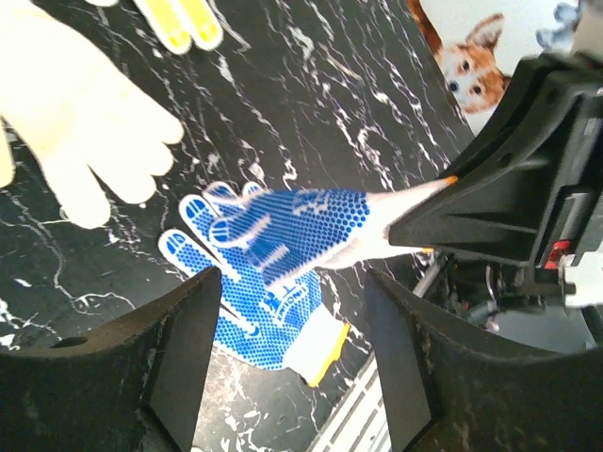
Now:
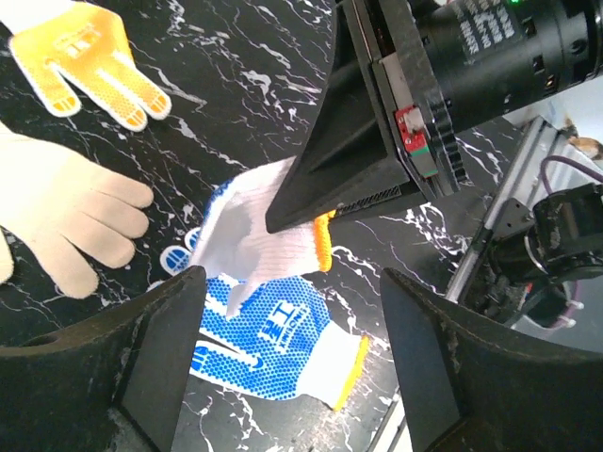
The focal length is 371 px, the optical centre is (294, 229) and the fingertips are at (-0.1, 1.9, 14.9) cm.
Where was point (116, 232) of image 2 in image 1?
[138, 164]
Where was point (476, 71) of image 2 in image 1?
out of view
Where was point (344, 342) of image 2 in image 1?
[329, 325]
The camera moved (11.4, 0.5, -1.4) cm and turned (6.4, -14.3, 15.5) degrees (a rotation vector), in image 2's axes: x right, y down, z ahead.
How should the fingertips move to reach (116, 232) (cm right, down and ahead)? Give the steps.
In image 1: (138, 164)
Lens distortion: small
Without the rotation = (138, 164) rotated by (-6.4, 14.3, -15.5) degrees = (233, 237)
Parallax in x = 233 - 116 = 117 px
Pixels from centre = 233 - 294 = -61 px
Depth = (focal length · move right - pixels from centre · move ahead) / parallax = (371 · 11.4 - (-61) · (-1.4)) / 117 = (4229.4 - 85.4) / 117 = 4144 / 117 = 35.4 cm
Right of the camera = (x - centre x) · depth / focal length = (116 - 294) · 35.4 / 371 = -17.0 cm
Down from the camera = (y - centre y) · depth / focal length = (232 - 229) · 35.4 / 371 = 0.3 cm
From the fingertips = (right, down, depth) - fingertips = (-17.0, 0.3, 35.4) - (-0.1, 1.9, 14.9) = (-16.9, -1.6, 20.5) cm
Between the fingers? no
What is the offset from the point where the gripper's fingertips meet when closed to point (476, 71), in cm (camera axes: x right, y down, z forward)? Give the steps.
In image 1: out of view, so can't triangulate
Depth ≈ 15.0 cm
Right of the camera ≈ 7.5 cm
Down from the camera ≈ -6.5 cm
From the fingertips = (right, down, depth) - fingertips = (7.5, -6.5, 15.0) - (-0.1, 1.9, 14.9) = (7.6, -8.4, 0.1) cm
Between the fingers? no
